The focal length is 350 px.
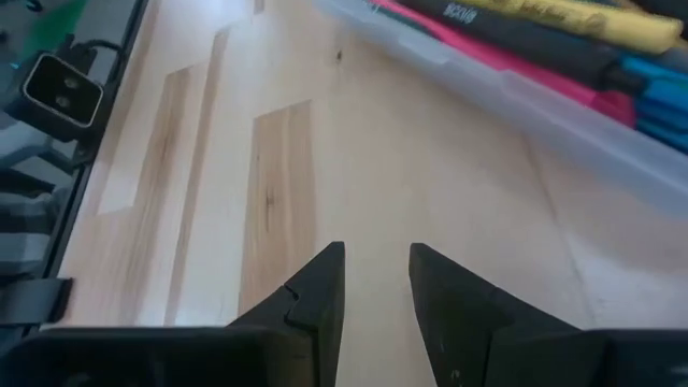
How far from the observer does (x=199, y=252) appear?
17.9cm

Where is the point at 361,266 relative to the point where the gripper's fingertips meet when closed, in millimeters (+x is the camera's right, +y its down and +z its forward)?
(-4, 10, 33)

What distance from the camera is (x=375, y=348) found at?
0.126m

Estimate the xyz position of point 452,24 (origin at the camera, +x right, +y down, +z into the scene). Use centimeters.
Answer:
(4.2, -6.7, 13.4)

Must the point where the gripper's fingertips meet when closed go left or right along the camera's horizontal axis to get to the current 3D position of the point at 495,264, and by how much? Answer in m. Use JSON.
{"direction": "right", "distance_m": 0.043}

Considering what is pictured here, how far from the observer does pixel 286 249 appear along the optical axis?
6.26 inches

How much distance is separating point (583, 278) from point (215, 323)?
146 mm

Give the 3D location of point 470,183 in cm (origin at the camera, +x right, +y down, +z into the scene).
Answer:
(5.0, -0.5, 13.9)

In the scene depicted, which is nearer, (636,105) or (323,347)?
(323,347)

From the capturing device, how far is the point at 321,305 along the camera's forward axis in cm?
6.6

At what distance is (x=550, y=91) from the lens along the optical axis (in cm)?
9.7

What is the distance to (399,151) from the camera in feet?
0.518

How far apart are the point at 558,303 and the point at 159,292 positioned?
177mm

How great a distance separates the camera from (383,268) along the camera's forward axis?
138 millimetres

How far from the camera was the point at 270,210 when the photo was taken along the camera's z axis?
172 mm

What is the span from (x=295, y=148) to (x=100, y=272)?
137 mm

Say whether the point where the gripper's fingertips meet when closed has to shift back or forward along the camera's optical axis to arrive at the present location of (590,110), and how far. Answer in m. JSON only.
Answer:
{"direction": "back", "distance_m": 0.018}

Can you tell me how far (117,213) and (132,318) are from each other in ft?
0.247

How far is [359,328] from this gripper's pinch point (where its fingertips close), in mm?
39

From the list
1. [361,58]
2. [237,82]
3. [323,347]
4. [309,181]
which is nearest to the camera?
[323,347]

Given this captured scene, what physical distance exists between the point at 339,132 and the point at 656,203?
0.126m

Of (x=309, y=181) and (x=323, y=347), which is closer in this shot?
(x=323, y=347)

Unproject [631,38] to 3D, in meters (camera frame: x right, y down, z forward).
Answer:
(0.088, -0.049, 0.107)

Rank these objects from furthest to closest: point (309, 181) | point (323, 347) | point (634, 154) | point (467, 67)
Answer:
point (309, 181) > point (467, 67) > point (634, 154) > point (323, 347)

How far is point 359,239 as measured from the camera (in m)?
0.147

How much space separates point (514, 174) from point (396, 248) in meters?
0.054

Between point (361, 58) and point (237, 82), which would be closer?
point (361, 58)
